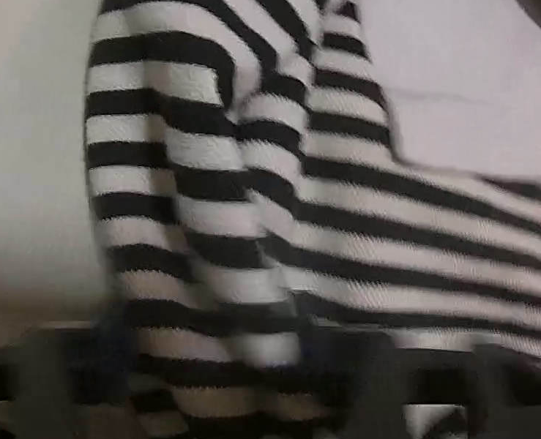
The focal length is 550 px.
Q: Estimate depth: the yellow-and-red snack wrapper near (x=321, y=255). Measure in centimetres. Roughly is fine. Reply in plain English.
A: I can't see the yellow-and-red snack wrapper here.
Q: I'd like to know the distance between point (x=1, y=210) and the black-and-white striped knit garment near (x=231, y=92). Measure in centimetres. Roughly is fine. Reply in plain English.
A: Straight line: 8 centimetres.
